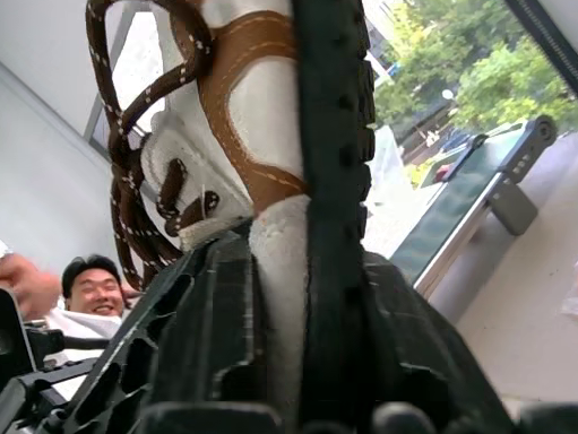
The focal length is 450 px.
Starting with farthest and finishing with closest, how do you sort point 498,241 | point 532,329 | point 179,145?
1. point 498,241
2. point 532,329
3. point 179,145

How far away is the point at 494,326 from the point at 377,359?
472 millimetres

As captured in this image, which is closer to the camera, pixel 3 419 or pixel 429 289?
pixel 3 419

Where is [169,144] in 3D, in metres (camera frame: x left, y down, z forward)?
(0.028, -0.017, 0.106)

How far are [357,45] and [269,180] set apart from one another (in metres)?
0.032

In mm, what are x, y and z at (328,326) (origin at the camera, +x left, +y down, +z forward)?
(-7, 18, 74)

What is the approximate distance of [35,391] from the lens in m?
0.124

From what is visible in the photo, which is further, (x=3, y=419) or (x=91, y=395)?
(x=3, y=419)

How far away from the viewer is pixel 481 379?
0.224 ft

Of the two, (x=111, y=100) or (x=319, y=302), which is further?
(x=111, y=100)

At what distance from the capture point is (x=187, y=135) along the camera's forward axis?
0.341 feet

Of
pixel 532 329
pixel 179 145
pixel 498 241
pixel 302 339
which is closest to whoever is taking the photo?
pixel 302 339

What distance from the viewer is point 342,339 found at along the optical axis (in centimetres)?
7.3

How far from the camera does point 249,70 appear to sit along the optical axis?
3.38 inches

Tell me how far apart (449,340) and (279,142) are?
0.146 feet

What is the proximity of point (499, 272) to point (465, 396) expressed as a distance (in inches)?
21.44

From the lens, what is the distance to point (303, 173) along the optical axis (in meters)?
0.082

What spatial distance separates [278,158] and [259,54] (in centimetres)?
2.0

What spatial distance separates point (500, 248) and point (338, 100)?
584mm

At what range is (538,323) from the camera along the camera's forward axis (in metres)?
0.437

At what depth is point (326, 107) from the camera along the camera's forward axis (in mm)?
84

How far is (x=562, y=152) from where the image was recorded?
0.709 metres

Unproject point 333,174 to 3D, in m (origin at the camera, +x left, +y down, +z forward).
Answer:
(-0.008, -0.008, 0.082)
